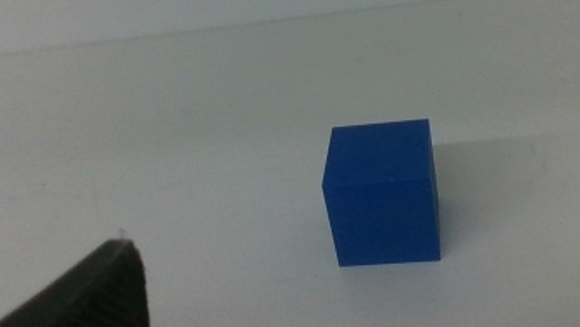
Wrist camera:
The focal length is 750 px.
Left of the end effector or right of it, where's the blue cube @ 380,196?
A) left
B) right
B) right
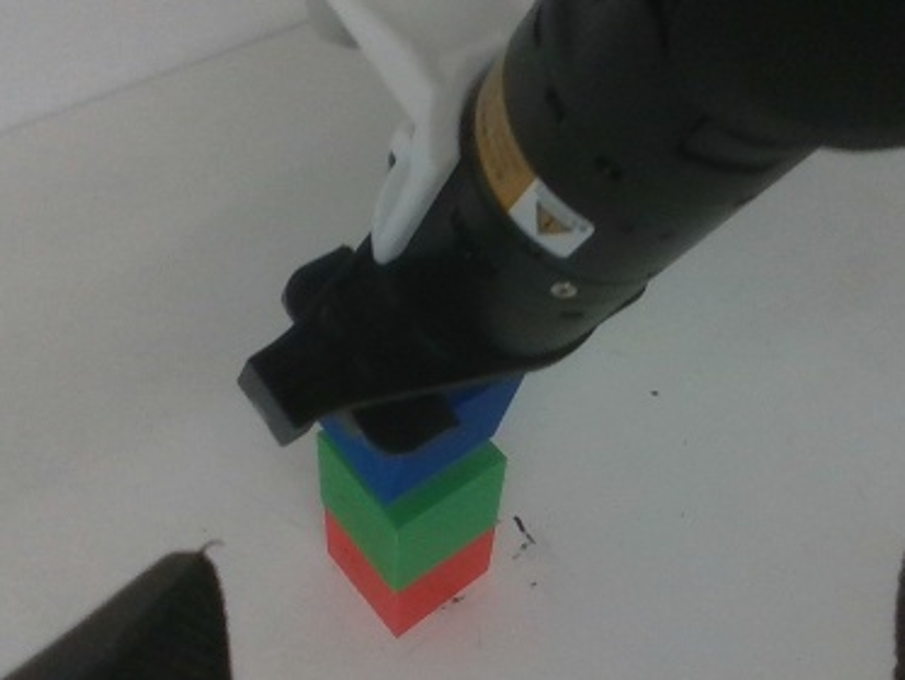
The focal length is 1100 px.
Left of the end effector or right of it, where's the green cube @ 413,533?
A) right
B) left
B) left
